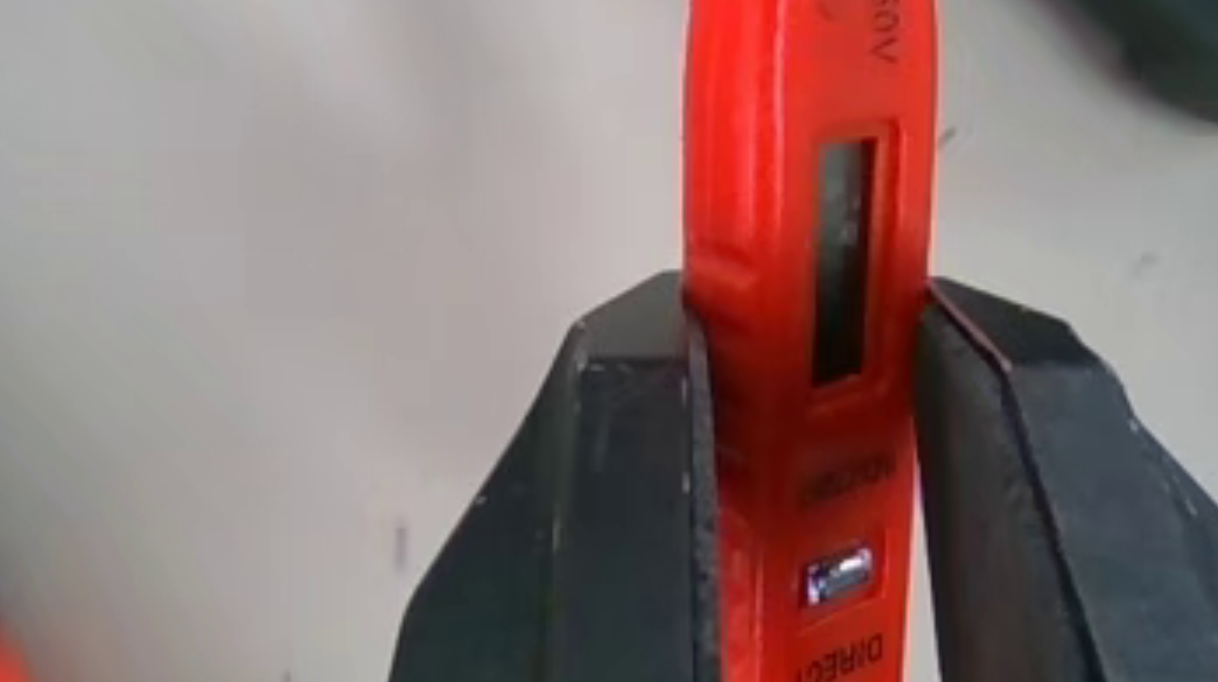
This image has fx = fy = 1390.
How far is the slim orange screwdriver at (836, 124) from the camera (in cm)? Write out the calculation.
Actual size ≈ 1.7 cm
Opposite edges: (684, 124), (936, 124)
Apparent size = 936 - 684 = 252 px
Distance from the camera = focal length × actual size / apparent size = 1390 × 1.7 / 252 = 9.4 cm
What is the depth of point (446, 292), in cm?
15.3
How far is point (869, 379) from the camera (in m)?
0.093
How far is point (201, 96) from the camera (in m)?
0.146
